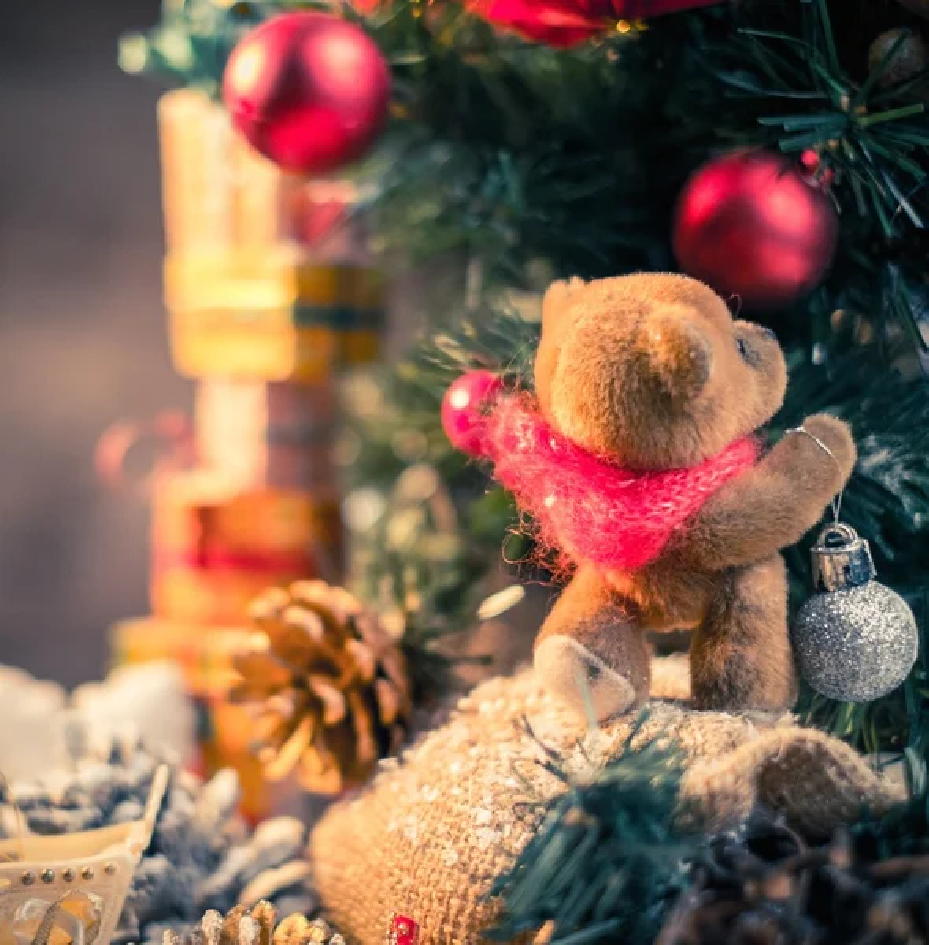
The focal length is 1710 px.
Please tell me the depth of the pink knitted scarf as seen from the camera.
37.7 centimeters

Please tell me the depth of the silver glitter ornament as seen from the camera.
37.8 centimeters

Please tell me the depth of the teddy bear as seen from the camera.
37.3 centimeters

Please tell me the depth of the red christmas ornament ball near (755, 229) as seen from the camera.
41.8 centimeters

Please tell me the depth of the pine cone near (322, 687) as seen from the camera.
45.5 centimeters

